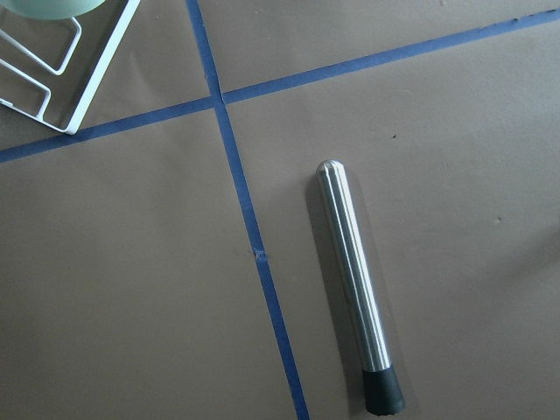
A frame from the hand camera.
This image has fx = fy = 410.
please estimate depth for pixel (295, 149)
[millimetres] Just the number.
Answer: 340
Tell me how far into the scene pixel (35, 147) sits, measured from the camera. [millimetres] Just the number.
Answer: 332
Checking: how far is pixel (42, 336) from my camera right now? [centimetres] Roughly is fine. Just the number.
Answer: 33
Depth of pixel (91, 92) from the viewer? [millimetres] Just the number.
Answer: 332
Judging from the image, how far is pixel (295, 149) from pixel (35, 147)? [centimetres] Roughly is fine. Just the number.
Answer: 21
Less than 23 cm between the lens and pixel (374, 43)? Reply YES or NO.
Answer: NO.
